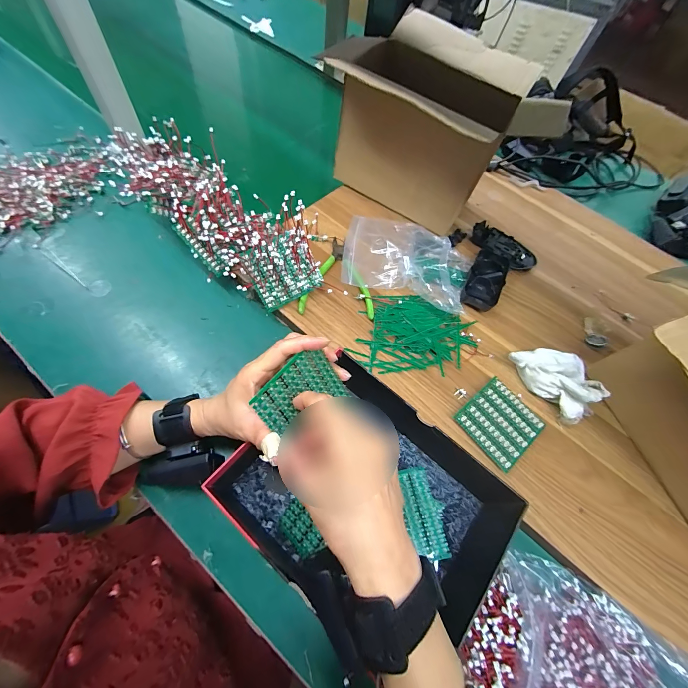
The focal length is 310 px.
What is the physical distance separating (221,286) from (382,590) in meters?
0.416

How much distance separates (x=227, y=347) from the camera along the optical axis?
427mm

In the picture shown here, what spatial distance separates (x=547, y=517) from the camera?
34.6 centimetres

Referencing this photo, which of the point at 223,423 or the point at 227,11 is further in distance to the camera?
the point at 227,11

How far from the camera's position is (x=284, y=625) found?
0.307 m

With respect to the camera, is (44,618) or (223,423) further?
(223,423)

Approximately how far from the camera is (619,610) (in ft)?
1.047

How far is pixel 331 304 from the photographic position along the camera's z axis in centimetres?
44.1

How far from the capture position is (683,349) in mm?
290

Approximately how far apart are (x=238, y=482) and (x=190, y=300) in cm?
26.3

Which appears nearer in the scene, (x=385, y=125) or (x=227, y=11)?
(x=385, y=125)

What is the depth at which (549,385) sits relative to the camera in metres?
0.389

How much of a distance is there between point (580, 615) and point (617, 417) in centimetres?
23.5

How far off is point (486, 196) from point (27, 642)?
0.761 meters

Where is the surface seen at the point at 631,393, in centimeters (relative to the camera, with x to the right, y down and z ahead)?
(36.3, 6.2, 39.2)

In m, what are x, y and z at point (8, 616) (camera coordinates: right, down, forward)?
(-0.191, 0.155, 0.176)

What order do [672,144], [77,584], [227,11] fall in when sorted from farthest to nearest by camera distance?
[672,144] → [227,11] → [77,584]

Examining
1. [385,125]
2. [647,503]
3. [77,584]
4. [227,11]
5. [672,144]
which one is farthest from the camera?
[672,144]

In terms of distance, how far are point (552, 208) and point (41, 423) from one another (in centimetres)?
83.2

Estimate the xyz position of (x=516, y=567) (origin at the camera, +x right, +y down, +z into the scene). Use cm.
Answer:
(18.8, 24.4, 33.9)

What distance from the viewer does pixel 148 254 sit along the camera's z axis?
47.7cm

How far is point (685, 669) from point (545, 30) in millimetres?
2359

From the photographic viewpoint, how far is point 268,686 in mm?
373
